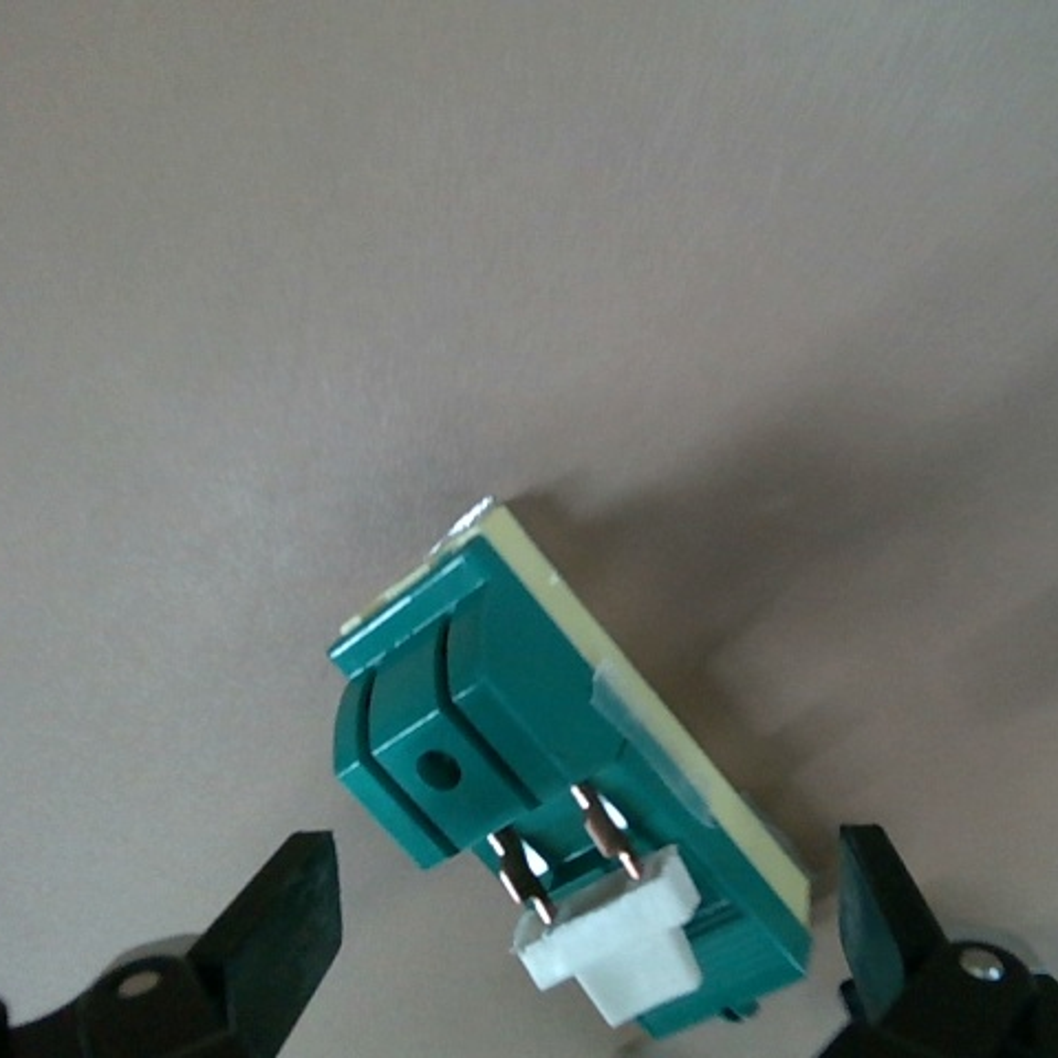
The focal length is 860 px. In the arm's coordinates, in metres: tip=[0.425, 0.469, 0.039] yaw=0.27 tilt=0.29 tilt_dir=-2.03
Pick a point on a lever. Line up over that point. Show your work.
Lever: pixel (609, 948)
Spot straight below the gripper: (591, 840)
Error right in the image ≈ 0.004 m
Error up in the image ≈ -0.020 m
Image right, in the arm's axes = (cos(yaw), sin(yaw)) = (cos(0.27), sin(0.27)) = (0.964, 0.267)
Image up, in the arm's axes = (-sin(yaw), cos(yaw)) = (-0.267, 0.964)
Move = error right × image right + error up × image up = 0.004 × (0.964, 0.267) + (-0.020) × (-0.267, 0.964) = (0.009, -0.018) m
Goal = tip + move = (0.425, 0.469) + (0.009, -0.018) = (0.434, 0.451) m
Length of the move = √(0.009² + (-0.018)²) = 0.02012 m
Lined up before the move (within 0.02 m)? 0.02012 ≥ 0.02, so no
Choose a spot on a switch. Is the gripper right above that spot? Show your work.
Switch: pixel (514, 699)
Spot straight below the gripper: (591, 840)
Error right in the image ≈ -0.012 m
Error up in the image ≈ 0.032 m
Image right, in the arm's axes = (cos(yaw), sin(yaw)) = (cos(0.27), sin(0.27)) = (0.964, 0.267)
Image up, in the arm's axes = (-sin(yaw), cos(yaw)) = (-0.267, 0.964)
Move = error right × image right + error up × image up = -0.012 × (0.964, 0.267) + 0.032 × (-0.267, 0.964) = (-0.020, 0.028) m
Goal = tip + move = (0.425, 0.469) + (-0.020, 0.028) = (0.405, 0.497) m
Length of the move = √((-0.020)² + 0.028²) = 0.034 m
Lined up (within 0.02 m)? 0.034 ≥ 0.02, so no
